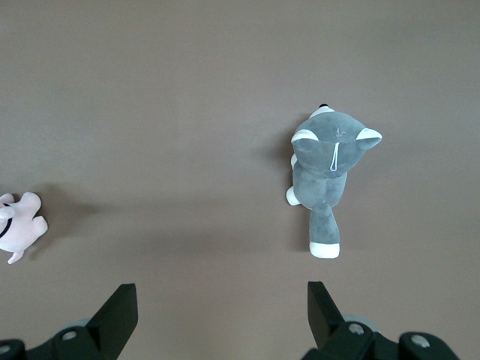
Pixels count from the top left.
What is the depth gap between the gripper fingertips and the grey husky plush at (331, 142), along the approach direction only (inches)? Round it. 12
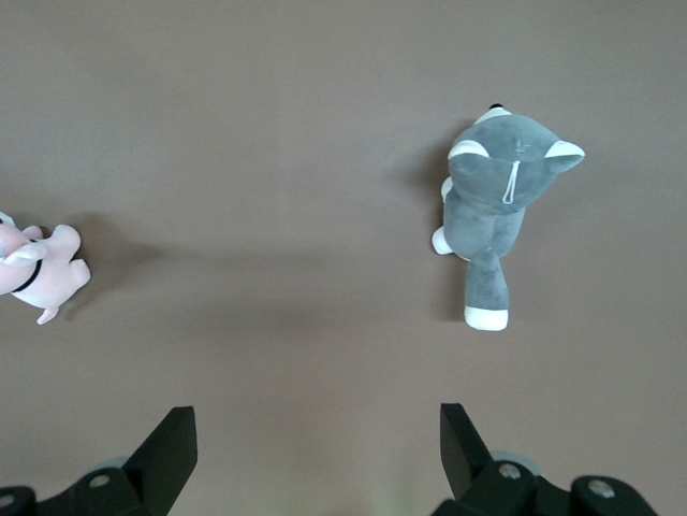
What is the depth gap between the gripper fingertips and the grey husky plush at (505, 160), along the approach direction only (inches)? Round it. 11
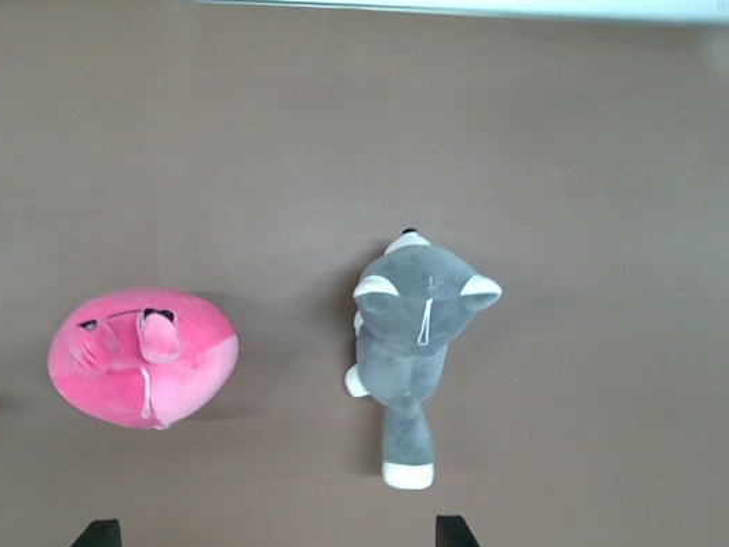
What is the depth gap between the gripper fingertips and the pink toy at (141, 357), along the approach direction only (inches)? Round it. 13
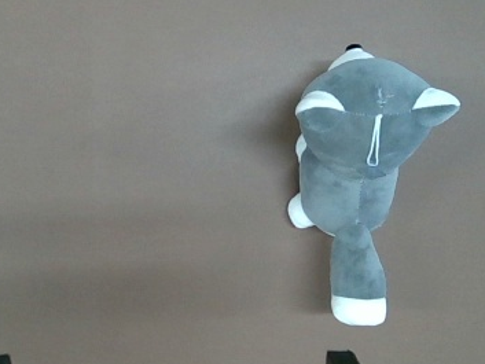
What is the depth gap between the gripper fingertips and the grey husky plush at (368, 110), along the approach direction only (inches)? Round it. 12
